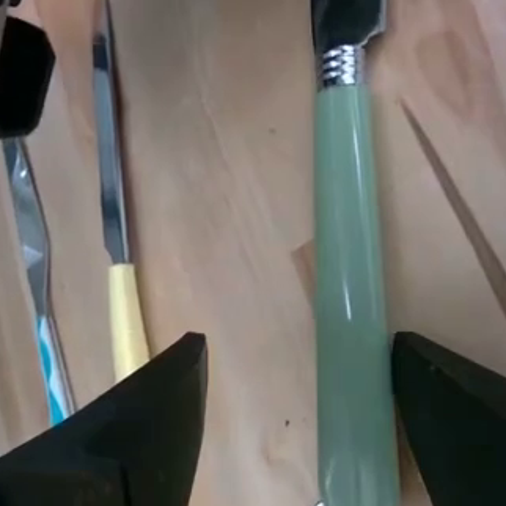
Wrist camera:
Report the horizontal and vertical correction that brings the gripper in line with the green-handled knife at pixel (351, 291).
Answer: 0.008 metres right / 0.015 metres up
